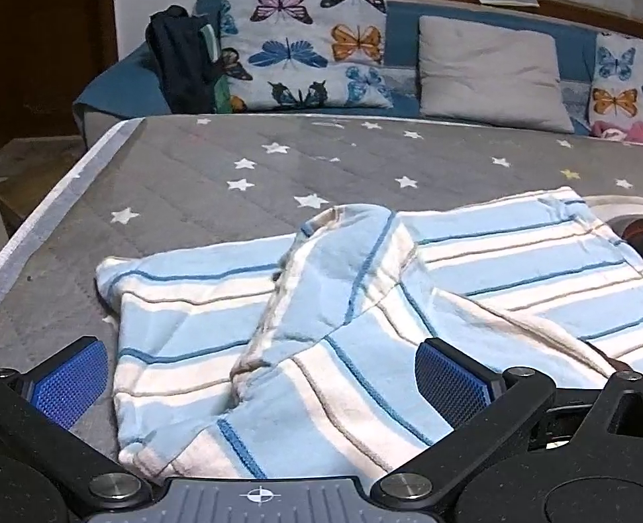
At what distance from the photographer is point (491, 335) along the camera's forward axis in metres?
0.278

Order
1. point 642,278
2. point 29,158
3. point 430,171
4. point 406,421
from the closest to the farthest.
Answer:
point 406,421
point 642,278
point 430,171
point 29,158

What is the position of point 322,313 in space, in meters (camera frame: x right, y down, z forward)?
(0.001, 0.026, 0.243)

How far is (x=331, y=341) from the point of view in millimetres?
232

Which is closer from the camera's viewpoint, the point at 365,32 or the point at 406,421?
the point at 406,421

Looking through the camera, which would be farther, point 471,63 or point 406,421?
point 471,63

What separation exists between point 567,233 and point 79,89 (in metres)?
2.434

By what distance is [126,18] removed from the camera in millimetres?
1822

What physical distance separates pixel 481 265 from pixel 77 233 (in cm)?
30.9

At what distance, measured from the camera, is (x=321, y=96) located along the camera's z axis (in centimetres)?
163.1

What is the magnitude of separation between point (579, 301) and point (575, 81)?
197.4cm

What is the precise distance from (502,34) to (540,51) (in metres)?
0.175

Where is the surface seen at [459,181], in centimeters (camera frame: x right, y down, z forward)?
(13.7, -7.7, 47.1)

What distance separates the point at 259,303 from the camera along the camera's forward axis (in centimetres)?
29.7

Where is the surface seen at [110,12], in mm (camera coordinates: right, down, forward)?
(-882, -1057, 1781)

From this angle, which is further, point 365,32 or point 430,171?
point 365,32

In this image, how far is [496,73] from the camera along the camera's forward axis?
170.3 cm

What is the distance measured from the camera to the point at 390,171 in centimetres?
48.4

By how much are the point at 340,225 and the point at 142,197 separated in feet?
0.705

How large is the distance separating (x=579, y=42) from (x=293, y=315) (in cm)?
215.7

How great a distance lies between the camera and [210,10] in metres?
1.665

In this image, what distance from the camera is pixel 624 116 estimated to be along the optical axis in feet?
5.666

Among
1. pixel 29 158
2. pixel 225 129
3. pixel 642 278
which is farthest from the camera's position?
pixel 29 158
